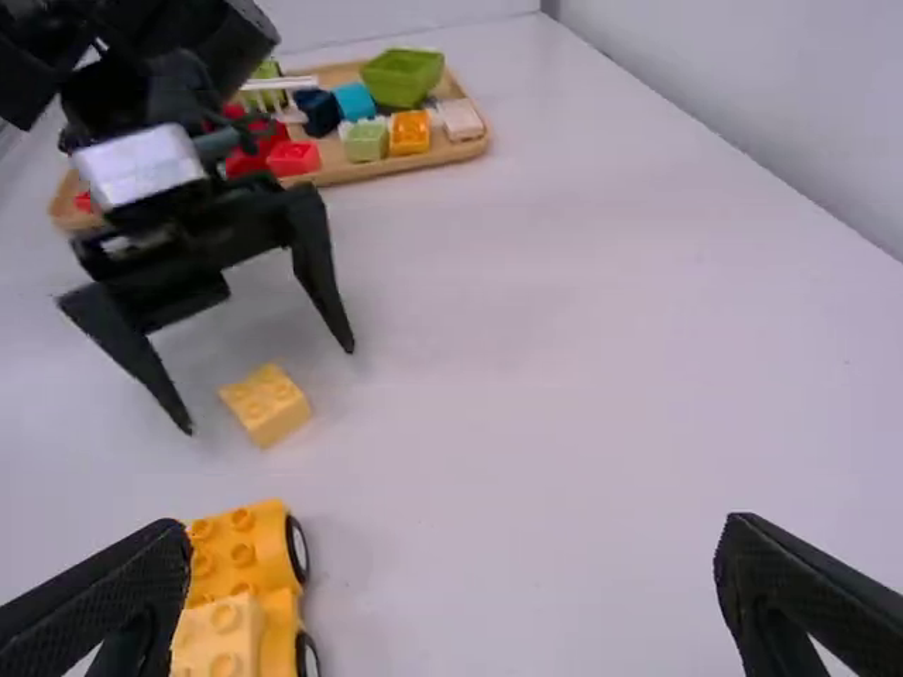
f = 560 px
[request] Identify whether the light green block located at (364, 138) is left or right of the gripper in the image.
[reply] Left
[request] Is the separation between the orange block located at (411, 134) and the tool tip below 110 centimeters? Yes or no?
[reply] Yes
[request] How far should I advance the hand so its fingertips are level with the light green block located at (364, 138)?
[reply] About 43.2 centimeters
